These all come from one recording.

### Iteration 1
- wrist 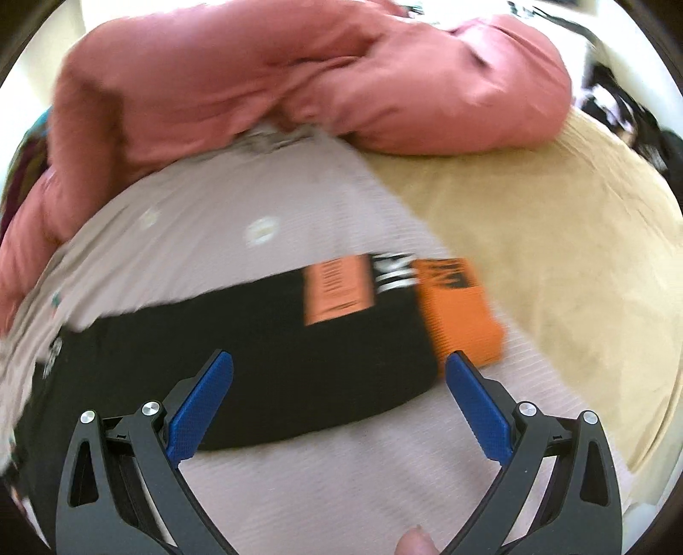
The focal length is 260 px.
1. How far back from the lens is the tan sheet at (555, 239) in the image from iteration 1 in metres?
I'd estimate 0.191 metres.
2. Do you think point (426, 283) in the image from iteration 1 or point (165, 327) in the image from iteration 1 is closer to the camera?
Closer: point (426, 283) in the image from iteration 1

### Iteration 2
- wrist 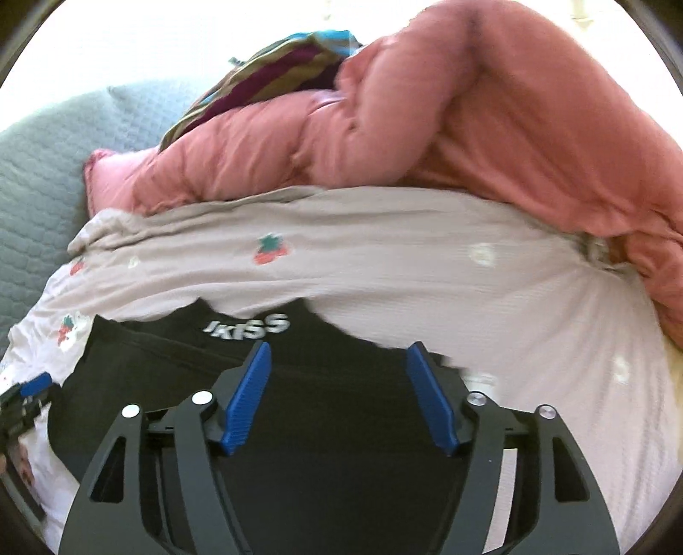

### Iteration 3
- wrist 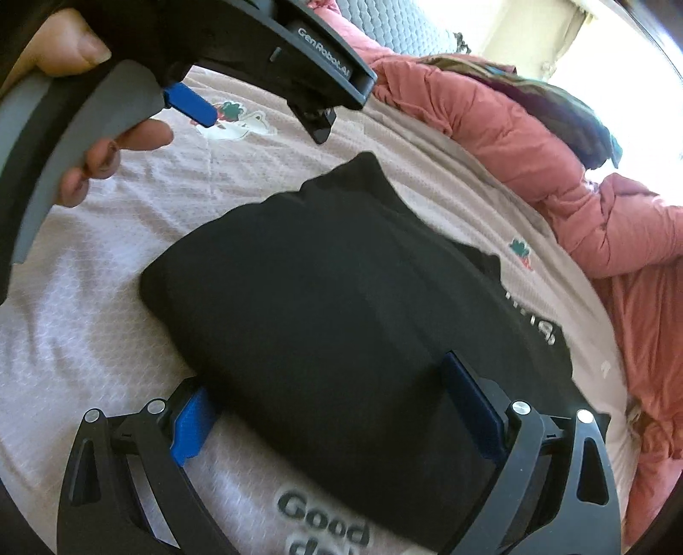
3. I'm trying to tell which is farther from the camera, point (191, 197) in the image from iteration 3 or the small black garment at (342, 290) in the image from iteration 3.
Point (191, 197) in the image from iteration 3 is the more distant one.
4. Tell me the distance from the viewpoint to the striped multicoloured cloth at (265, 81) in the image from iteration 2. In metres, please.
Looks like 0.395 metres.
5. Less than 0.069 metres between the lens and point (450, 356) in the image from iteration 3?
No
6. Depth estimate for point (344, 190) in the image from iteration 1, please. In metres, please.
Depth: 0.256 metres.
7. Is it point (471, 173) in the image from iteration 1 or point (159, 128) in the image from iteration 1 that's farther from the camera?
Point (159, 128) in the image from iteration 1.
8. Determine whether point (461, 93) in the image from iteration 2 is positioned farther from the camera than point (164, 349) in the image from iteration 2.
Yes
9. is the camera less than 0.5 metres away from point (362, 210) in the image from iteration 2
Yes
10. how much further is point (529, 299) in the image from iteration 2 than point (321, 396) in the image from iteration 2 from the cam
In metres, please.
Around 0.047 metres, I think.
